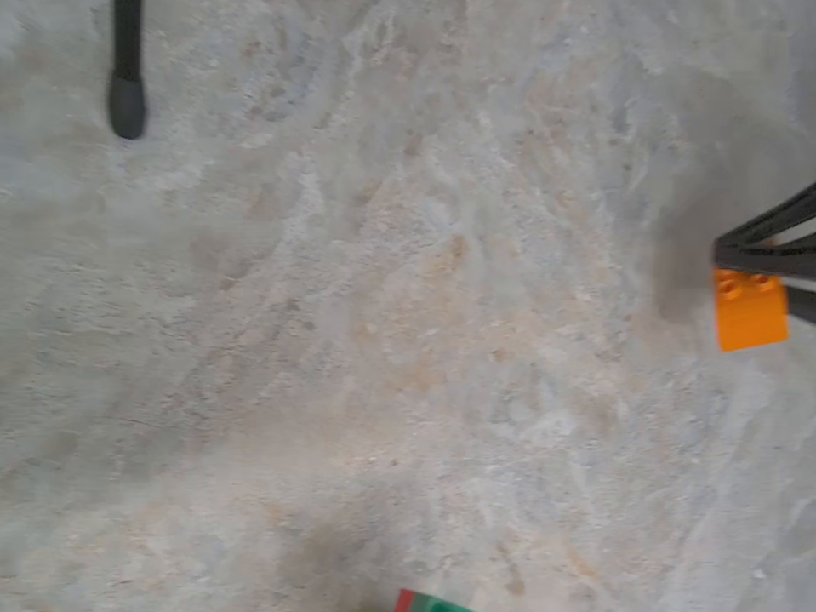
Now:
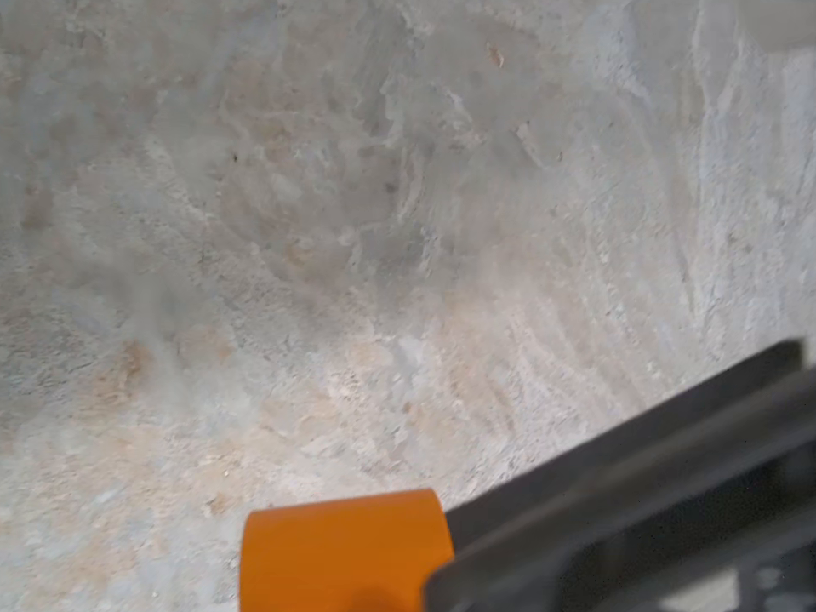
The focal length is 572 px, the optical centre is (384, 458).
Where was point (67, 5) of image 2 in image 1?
[443, 28]
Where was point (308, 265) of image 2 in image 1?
[569, 208]
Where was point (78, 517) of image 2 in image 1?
[415, 342]
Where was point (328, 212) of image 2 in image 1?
[585, 176]
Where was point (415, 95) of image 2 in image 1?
[646, 110]
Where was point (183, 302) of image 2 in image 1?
[490, 217]
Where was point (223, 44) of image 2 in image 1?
[529, 62]
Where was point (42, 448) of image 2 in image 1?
[399, 292]
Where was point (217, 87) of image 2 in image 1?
[523, 87]
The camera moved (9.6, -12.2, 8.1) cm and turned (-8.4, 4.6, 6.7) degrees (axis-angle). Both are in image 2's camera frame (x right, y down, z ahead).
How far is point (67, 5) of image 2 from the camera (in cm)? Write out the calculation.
Same point in image 1: (443, 28)
Lens distortion: small, but non-square pixels can throw off triangulation
Depth ≈ 21.0 cm
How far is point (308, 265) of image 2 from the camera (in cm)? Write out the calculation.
Same point in image 1: (569, 208)
Lens distortion: small, but non-square pixels can throw off triangulation
Depth ≈ 23.9 cm
